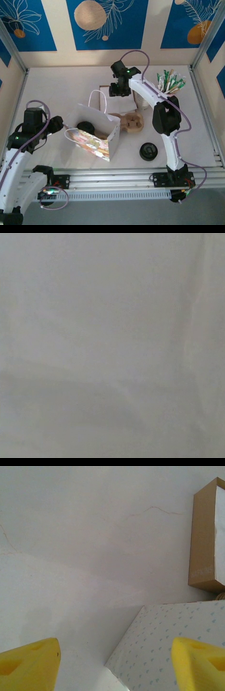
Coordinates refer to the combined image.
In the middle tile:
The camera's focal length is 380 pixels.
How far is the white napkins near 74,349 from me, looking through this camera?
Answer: 15.0 cm.
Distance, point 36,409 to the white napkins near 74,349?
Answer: I'd say 3.0 cm.
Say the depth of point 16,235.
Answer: Estimated at 14.9 cm.
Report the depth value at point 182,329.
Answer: Estimated at 14.0 cm.
